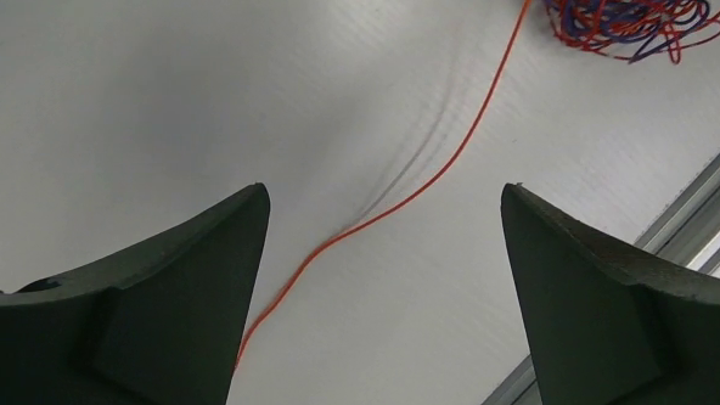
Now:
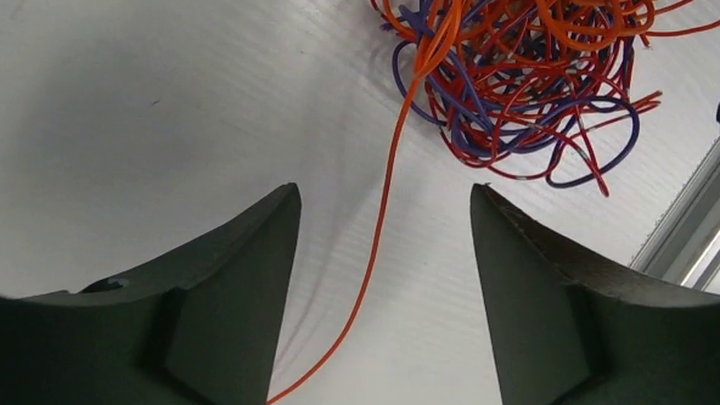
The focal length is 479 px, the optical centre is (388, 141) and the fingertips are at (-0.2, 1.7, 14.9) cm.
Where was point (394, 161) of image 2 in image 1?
[514, 39]
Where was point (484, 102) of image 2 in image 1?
out of view
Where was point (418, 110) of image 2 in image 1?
out of view
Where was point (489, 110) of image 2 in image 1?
out of view
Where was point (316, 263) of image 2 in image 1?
[436, 109]
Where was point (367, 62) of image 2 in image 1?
out of view
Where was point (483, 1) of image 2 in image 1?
out of view
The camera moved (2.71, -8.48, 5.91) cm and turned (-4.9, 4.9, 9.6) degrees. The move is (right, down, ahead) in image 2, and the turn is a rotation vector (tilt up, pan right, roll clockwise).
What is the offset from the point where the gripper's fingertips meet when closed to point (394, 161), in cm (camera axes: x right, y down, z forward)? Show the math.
In image 1: (514, 39)
Lens distortion: small
With the camera's turn undone = (514, 39) rotated by (4.9, -4.9, -9.6) degrees = (451, -19)
Shift in y = -19 - 161 = -180 px
Pixels from centre = -19 - 141 = -160 px
Depth = (focal length · move down - pixels from centre · move ahead) / shift = (479 · (-8.48) - (-160) · 5.91) / (-180) = (-4061.92 - (-945.6)) / (-180) = -3116.32 / (-180) = 17.3 cm
Right of the camera = (x - centre x) · depth / focal length = (394 - 388) · 17.3 / 479 = 0.2 cm
Down from the camera = (y - centre y) · depth / focal length = (161 - 141) · 17.3 / 479 = 0.7 cm
Offset = (right, down, depth) - fingertips = (0.2, 0.7, 17.3) - (-0.2, 1.7, 14.9) = (0.4, -1.0, 2.4) cm
Between the fingers? no
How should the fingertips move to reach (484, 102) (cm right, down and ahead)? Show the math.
In image 1: out of view, so can't triangulate
Depth ≈ 14.9 cm
Right of the camera = (x - centre x) · depth / focal length = (484 - 388) · 14.9 / 479 = 3.0 cm
Down from the camera = (y - centre y) · depth / focal length = (102 - 141) · 14.9 / 479 = -1.2 cm
Offset = (right, down, depth) - fingertips = (3.0, -1.2, 14.9) - (-0.2, 1.7, 14.9) = (3.2, -2.9, 0.0) cm
Between the fingers? no
